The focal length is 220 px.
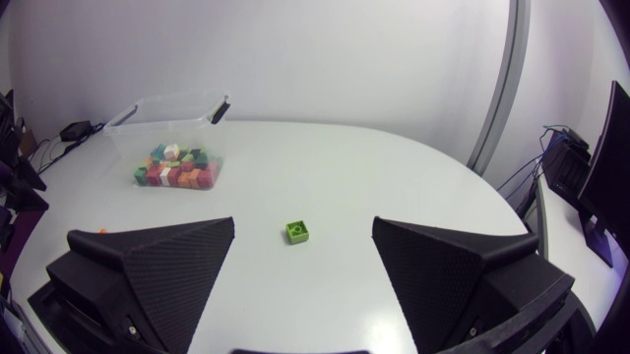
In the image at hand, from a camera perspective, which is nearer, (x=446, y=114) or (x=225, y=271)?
(x=225, y=271)

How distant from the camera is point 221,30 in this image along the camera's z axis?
0.586 meters

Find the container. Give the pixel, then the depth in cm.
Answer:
(169, 114), 50.8 cm

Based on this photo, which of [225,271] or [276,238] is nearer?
[225,271]

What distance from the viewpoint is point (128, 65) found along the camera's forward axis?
0.622 metres

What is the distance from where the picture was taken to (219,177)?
1.658 ft

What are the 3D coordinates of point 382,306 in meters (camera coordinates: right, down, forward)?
(0.114, 0.211, 0.274)

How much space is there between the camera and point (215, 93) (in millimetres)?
492

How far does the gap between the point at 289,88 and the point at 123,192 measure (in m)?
0.595

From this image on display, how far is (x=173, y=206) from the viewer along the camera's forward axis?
1.379 feet

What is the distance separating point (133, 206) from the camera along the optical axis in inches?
15.86

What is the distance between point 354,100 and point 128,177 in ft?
2.452

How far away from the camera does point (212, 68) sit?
66.2cm

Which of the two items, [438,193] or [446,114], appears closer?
[438,193]

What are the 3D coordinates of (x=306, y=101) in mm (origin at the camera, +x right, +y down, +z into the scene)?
(2, -215, 733)

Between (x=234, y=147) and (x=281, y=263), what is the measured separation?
1.277 feet

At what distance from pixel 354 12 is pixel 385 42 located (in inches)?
5.39

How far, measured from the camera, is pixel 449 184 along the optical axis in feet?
1.680
